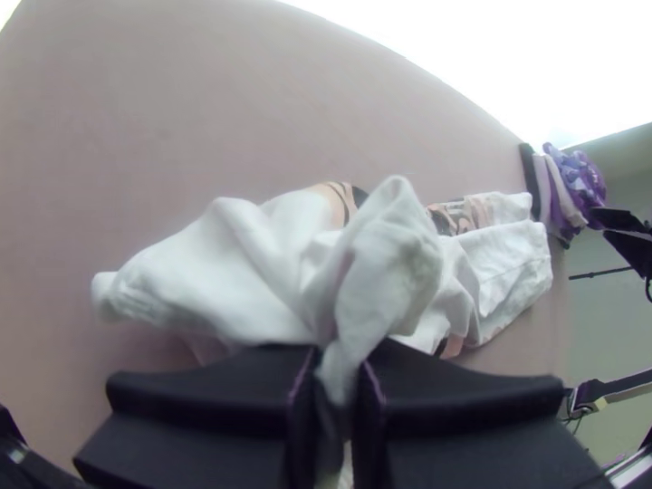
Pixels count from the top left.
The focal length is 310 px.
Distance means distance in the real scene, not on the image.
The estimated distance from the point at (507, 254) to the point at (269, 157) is 311 millimeters.
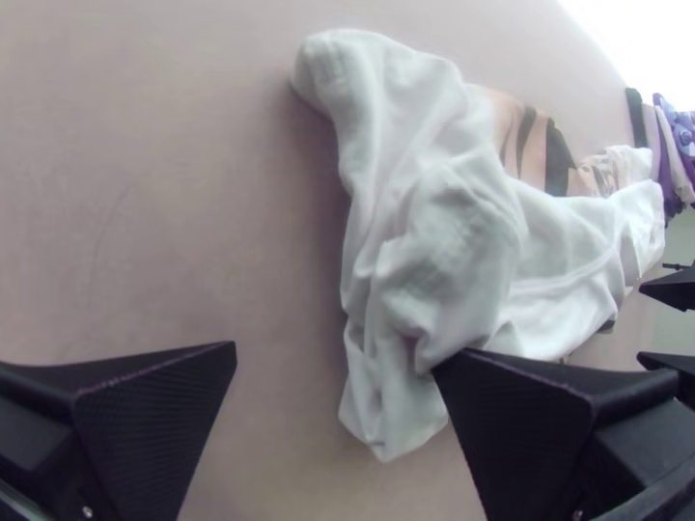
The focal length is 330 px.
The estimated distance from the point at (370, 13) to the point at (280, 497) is 246 millimeters.
